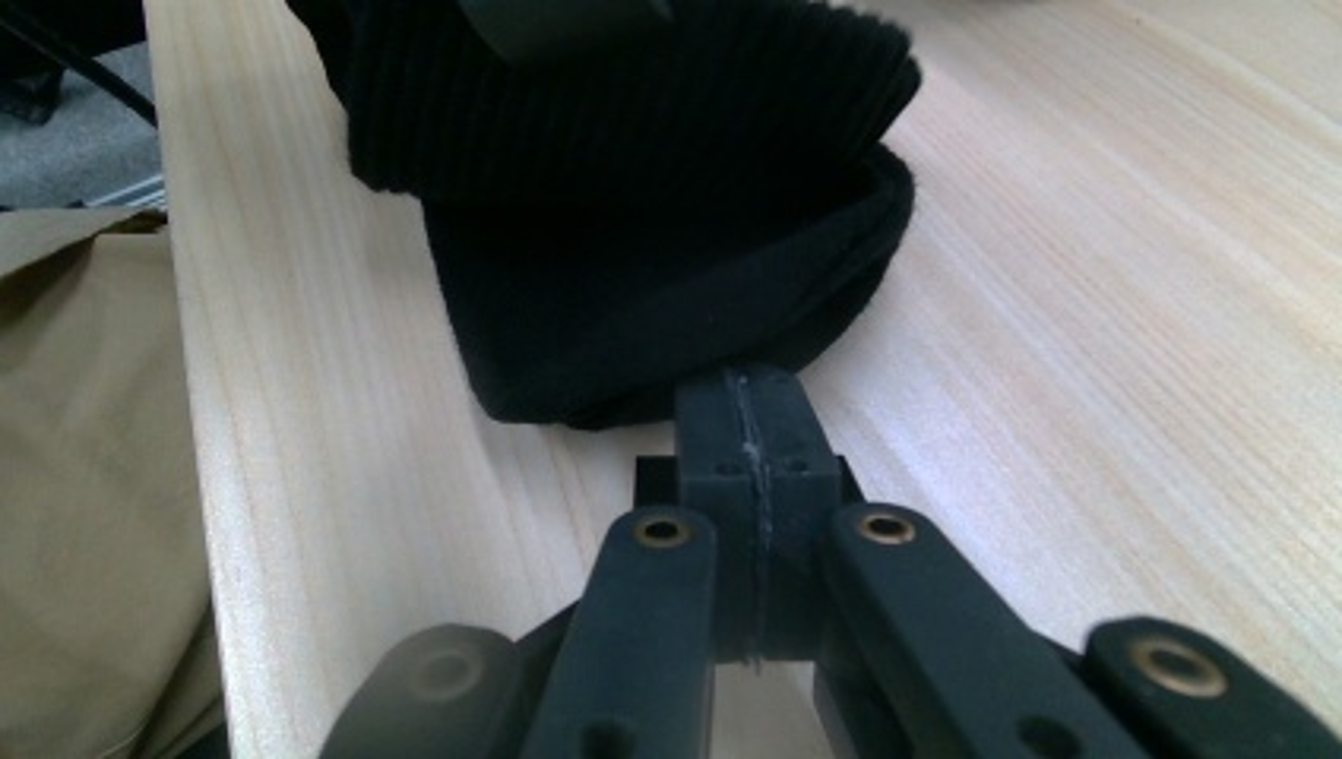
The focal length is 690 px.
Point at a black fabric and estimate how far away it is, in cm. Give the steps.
Location: (663, 188)
Edges: (606, 55), (606, 425)
Size in pixels = 425 - 55 = 370 px
True size ≈ 5.4 cm
Depth = focal length * true size / size in pixels = 690 * 5.4 / 370 = 10.1 cm
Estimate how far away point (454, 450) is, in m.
0.120
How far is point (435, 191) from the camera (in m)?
0.108
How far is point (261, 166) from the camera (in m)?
0.165
